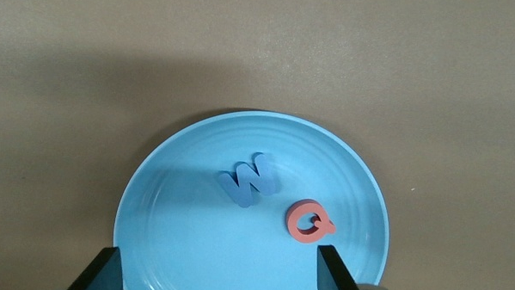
(1) how far from the blue plate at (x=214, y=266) are the gripper tips right now
Solution: 0.108 metres
